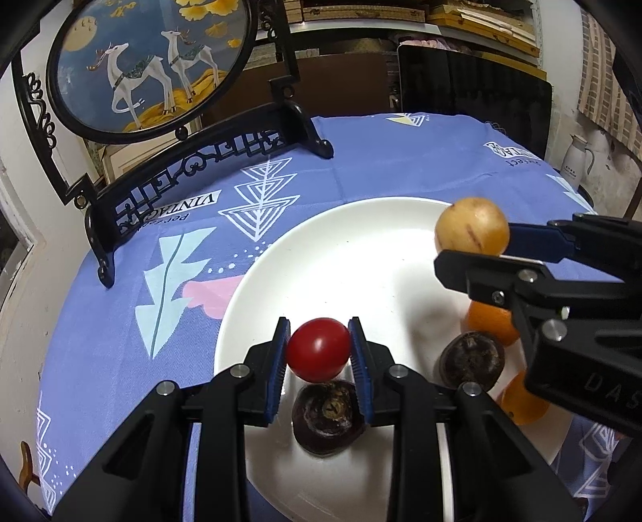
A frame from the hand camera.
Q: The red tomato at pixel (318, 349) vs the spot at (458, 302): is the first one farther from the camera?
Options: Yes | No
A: No
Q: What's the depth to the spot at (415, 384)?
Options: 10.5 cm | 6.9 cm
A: 6.9 cm
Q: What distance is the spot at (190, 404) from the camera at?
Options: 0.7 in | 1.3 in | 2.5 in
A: 2.5 in
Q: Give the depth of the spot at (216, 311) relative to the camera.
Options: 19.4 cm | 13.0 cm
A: 19.4 cm
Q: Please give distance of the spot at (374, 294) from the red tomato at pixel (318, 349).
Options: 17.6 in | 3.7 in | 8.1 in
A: 3.7 in
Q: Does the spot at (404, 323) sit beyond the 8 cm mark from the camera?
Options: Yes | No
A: Yes
